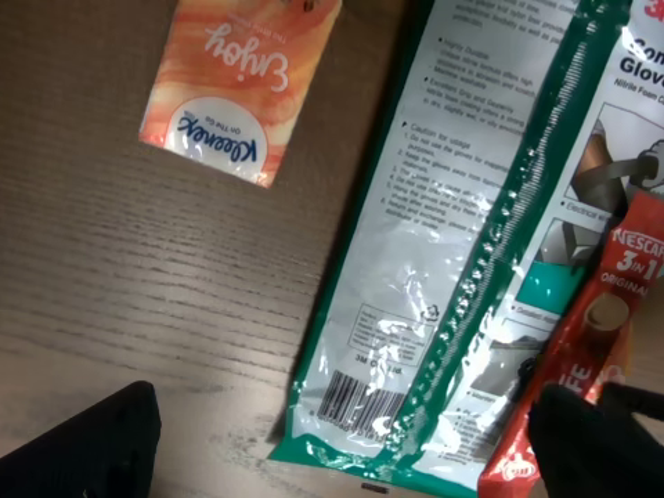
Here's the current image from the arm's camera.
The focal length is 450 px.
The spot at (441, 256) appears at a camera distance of 19.1 cm.
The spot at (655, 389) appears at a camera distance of 27.0 cm.
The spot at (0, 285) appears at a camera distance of 19.7 cm.
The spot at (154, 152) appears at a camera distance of 19.0 cm.
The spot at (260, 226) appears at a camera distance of 20.6 cm.
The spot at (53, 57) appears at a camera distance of 17.4 cm.
